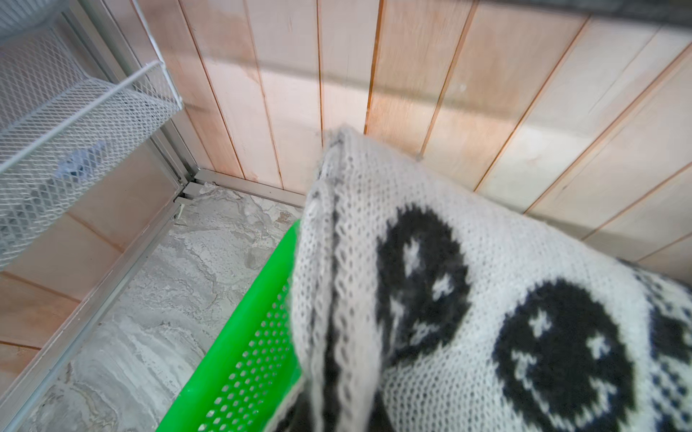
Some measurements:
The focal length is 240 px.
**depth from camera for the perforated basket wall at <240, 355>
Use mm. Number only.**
161

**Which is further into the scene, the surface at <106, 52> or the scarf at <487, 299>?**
surface at <106, 52>

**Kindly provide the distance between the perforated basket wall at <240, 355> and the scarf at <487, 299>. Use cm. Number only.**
15.2

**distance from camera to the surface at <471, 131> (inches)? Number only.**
9.0

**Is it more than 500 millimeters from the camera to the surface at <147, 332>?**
No

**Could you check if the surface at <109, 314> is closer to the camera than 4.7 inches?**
No

